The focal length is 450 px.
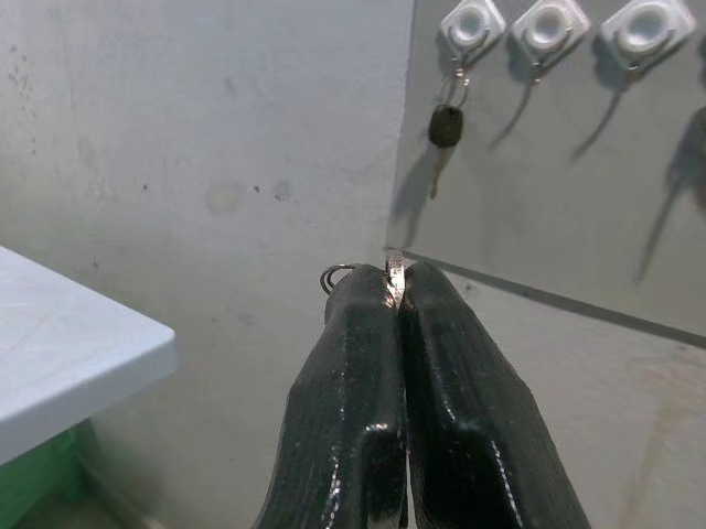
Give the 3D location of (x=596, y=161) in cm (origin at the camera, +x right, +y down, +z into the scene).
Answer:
(17.5, -7.0, 32.0)

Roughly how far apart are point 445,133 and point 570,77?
9.6 centimetres

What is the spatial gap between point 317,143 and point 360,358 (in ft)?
1.383

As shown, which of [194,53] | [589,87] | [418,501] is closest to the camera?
[418,501]

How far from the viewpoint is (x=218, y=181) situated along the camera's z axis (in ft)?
1.840

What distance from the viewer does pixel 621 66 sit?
300 millimetres

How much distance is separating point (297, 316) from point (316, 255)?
0.088 meters

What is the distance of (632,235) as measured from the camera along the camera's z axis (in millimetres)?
317

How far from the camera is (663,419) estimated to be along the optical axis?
33.6 cm

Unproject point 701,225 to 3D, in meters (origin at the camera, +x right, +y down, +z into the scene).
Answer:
(0.231, -0.022, 0.294)

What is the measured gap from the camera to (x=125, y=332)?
497 millimetres

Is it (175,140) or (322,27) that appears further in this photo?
(175,140)

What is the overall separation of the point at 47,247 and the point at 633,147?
100.2 centimetres

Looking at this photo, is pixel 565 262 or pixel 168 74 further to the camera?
pixel 168 74

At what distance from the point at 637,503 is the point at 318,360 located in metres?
0.422

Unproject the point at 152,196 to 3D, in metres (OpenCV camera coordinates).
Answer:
(-0.295, -0.090, 0.655)

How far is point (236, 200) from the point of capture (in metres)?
0.550

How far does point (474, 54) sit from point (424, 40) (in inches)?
1.91

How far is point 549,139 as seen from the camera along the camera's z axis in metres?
0.334

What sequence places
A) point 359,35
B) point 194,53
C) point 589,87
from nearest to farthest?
point 589,87, point 359,35, point 194,53

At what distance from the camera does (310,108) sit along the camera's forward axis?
457 mm

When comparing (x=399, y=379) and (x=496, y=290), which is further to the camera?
(x=496, y=290)

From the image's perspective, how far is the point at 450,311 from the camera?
0.074 m
